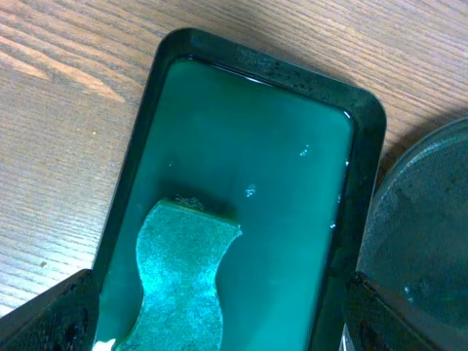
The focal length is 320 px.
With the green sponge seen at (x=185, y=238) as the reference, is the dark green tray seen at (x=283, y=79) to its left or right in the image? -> right
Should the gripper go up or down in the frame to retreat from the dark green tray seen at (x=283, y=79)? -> down
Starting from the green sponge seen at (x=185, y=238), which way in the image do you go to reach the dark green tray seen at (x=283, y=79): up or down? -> up
